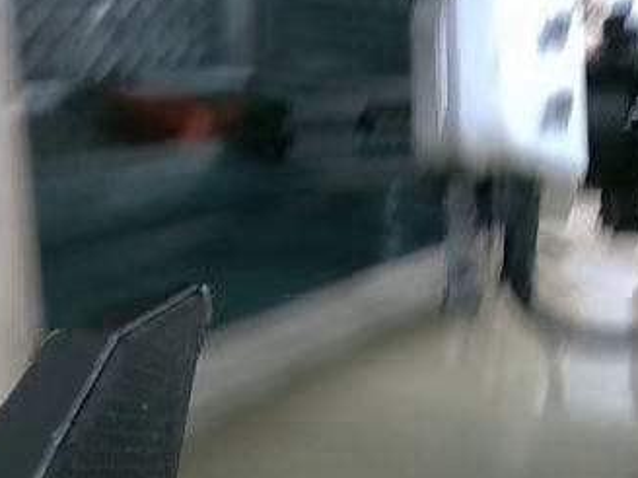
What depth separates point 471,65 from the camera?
0.196m

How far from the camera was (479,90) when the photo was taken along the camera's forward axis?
19.6cm

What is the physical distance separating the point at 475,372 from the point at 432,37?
0.515ft

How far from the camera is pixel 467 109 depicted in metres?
0.198

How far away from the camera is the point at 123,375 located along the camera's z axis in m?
0.076

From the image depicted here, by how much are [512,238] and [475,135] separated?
0.163 ft

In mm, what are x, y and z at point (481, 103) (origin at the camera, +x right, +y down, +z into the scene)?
(42, -35, 197)

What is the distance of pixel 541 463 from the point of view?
25.7cm

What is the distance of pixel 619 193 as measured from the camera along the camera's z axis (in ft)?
0.820

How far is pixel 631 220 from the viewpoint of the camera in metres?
0.259

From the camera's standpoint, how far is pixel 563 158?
225mm

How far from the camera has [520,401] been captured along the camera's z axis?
11.51 inches

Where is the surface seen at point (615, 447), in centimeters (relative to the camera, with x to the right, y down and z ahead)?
(10.7, 7.6, 26.5)

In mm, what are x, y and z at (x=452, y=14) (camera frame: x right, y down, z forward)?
(34, -58, 196)

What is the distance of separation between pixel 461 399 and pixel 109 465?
0.237m
